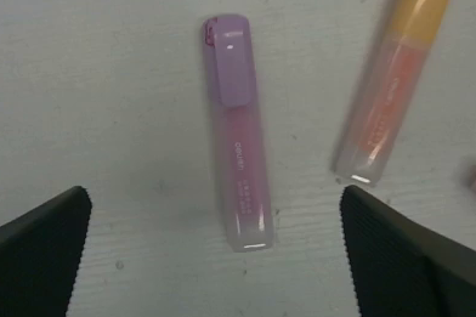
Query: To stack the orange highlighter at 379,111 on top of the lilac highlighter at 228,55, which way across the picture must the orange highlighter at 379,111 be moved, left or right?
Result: left
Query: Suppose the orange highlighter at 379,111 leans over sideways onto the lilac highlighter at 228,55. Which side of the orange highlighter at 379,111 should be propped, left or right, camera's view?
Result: left
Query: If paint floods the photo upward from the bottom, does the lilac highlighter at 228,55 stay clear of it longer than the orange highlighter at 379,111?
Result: yes
